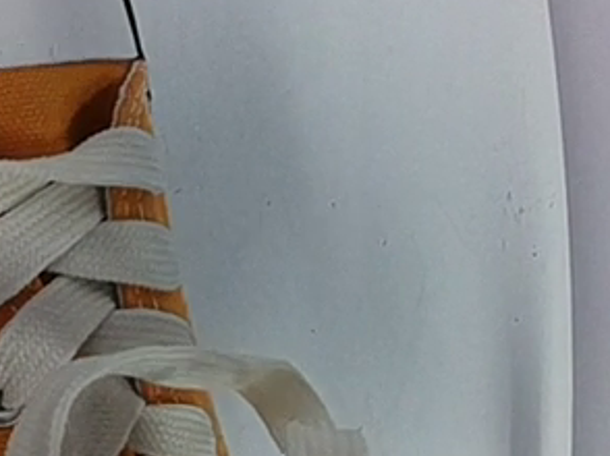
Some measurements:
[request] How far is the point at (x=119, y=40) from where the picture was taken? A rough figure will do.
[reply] The depth is 12 centimeters.
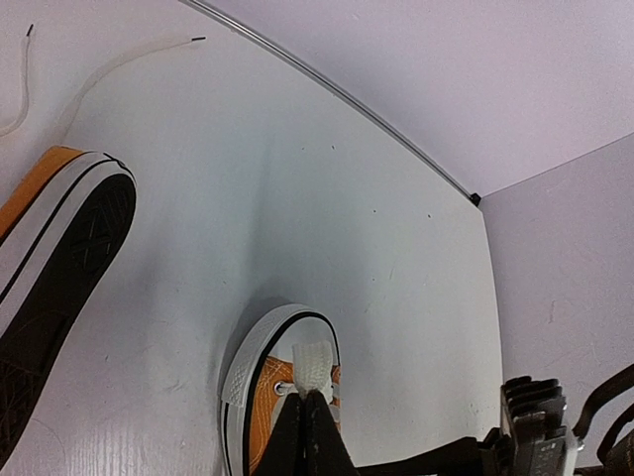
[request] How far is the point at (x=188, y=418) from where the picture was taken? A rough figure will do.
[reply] The depth is 19 centimeters.
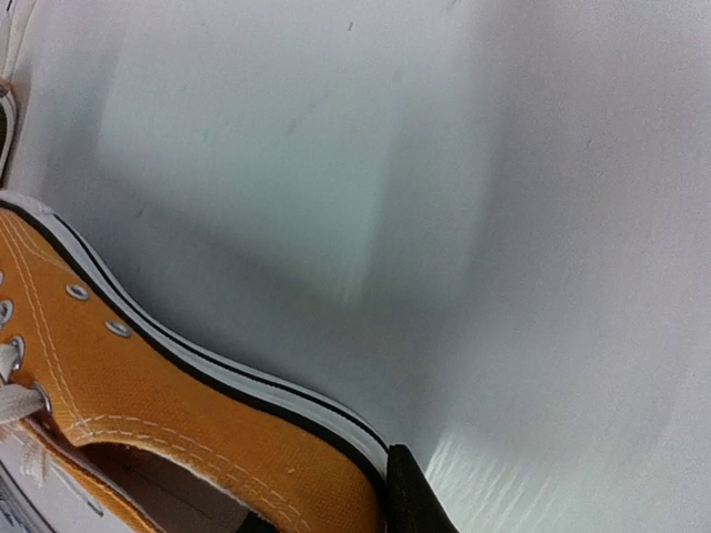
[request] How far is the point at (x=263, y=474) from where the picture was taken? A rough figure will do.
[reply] The depth is 7 centimeters.
